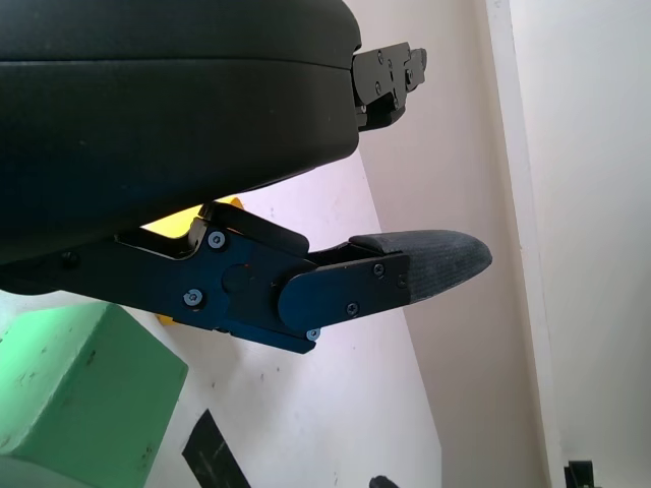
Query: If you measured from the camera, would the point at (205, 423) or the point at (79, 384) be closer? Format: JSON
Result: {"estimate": "point at (79, 384)"}
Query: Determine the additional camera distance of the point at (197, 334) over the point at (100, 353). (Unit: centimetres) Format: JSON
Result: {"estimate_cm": 11.7}
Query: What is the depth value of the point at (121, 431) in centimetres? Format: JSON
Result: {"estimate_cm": 11.7}
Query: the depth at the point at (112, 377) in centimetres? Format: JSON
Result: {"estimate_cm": 11.9}
